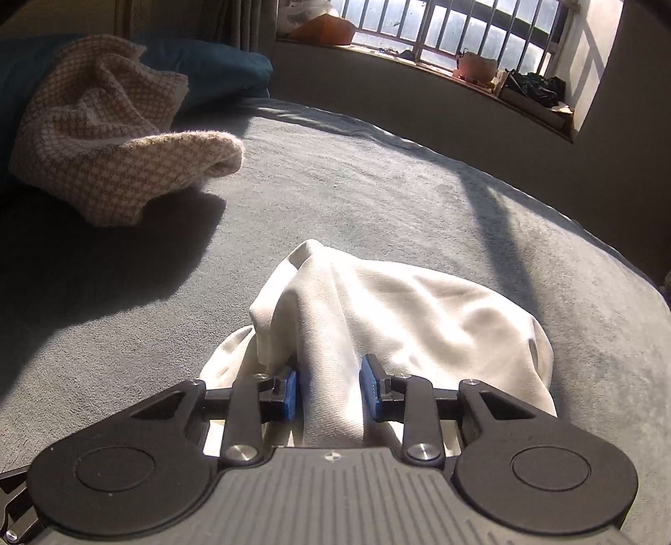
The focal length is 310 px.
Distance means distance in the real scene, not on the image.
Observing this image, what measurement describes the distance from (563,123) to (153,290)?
60.55 inches

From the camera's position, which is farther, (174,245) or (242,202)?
(242,202)

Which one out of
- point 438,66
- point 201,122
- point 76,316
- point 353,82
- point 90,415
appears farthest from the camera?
point 438,66

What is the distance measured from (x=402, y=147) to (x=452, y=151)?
69.5 centimetres

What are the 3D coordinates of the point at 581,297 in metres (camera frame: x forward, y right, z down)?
(0.376, 0.380, 0.011)

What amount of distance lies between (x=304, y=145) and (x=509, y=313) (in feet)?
1.516

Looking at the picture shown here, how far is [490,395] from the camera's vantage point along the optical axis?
8.0 cm

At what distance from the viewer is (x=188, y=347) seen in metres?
0.227

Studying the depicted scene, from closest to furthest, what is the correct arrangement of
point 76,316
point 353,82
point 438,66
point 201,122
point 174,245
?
point 76,316, point 174,245, point 201,122, point 353,82, point 438,66

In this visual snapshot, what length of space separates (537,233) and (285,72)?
1.274 m

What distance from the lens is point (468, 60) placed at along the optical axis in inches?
45.88

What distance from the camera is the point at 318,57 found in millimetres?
1101

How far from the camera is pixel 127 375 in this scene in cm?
19.8

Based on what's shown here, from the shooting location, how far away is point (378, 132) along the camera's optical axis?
636 millimetres

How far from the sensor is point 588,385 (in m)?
0.267

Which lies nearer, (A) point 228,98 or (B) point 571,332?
(B) point 571,332

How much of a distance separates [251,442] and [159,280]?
0.840 ft

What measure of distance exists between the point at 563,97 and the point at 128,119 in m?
1.718

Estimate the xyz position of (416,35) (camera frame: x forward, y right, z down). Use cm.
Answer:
(136.8, 48.7, -152.0)

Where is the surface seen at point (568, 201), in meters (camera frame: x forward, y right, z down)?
(1.035, 0.999, -0.381)

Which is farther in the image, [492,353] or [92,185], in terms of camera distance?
[92,185]

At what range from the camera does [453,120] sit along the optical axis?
1.075 m

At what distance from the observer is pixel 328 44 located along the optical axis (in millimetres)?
1104
